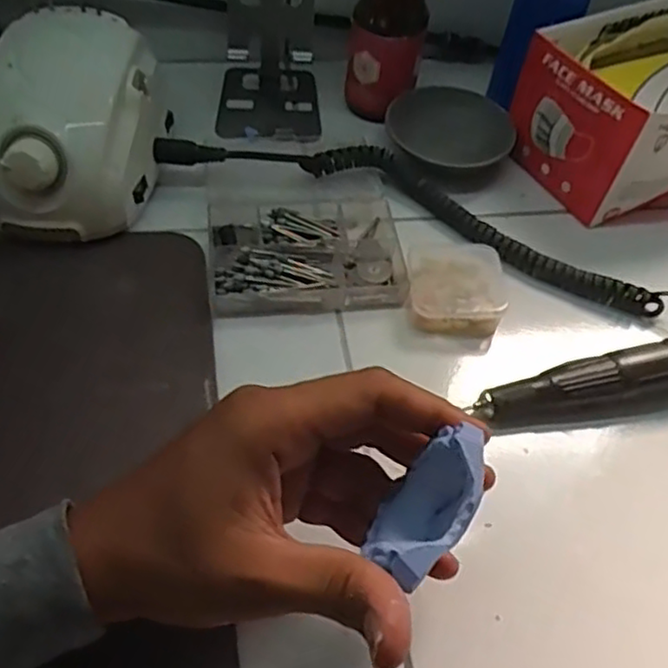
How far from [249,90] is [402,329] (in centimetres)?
25.1

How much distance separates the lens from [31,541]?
242mm

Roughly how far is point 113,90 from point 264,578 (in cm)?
31.1

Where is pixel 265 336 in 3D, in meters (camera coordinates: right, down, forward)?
(-0.040, 0.001, 0.395)

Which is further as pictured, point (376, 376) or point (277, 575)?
point (376, 376)

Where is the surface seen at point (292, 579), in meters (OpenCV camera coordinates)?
(-0.014, 0.082, 0.226)

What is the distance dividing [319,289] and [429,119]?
0.558 feet

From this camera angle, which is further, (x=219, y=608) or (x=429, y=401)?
(x=429, y=401)

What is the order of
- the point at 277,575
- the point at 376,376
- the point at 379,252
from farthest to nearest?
the point at 379,252 → the point at 376,376 → the point at 277,575

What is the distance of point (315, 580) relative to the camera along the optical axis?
0.225 m

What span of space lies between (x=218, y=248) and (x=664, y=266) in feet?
0.993

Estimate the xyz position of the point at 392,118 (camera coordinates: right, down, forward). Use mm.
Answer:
(40, -150, 489)

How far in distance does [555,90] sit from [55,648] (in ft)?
1.385

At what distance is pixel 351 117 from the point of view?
1.733 feet

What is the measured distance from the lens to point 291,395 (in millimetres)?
252

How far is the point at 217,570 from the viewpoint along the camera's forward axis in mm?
231

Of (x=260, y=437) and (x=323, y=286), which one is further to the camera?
(x=323, y=286)

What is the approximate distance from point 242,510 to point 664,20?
47.3cm

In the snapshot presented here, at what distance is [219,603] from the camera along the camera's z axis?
236 millimetres

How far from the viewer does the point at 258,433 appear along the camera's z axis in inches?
9.70

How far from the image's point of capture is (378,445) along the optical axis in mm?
283

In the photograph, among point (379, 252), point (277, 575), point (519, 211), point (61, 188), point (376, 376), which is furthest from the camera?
point (519, 211)

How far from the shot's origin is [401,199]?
1.542ft
